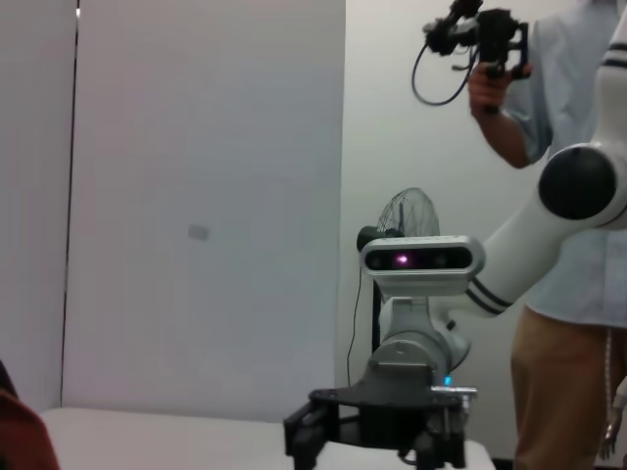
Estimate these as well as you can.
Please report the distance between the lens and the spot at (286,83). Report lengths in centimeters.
82.3 centimeters
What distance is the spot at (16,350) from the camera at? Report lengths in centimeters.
79.4 centimeters
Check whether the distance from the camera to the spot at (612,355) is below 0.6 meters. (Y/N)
N
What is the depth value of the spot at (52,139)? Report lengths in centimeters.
83.5 centimeters
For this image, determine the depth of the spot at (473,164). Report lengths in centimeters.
246.4 centimeters
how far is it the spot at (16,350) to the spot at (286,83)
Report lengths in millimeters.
507 millimeters
